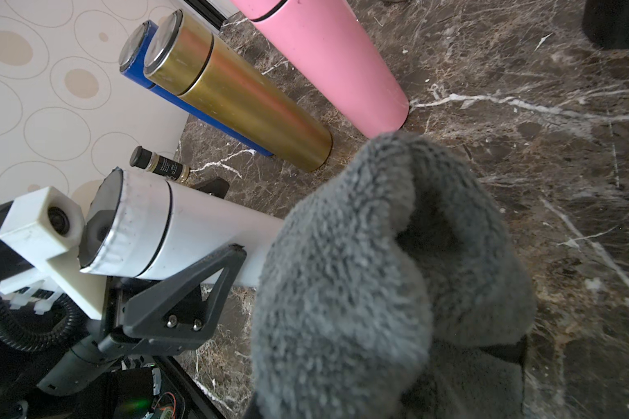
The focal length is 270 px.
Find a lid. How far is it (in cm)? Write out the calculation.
Position in the image: (133, 43)
Opposite edges: (119, 71), (144, 22)
Apparent size = sqrt((144 - 119)**2 + (71 - 22)**2) = 55 px
Physical size ~ 5.6 cm
Distance = focal length * physical size / apparent size = 270 * 5.6 / 55 = 27.5 cm
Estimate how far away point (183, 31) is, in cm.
21.5
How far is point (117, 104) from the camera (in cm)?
64.3
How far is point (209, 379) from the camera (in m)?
0.376
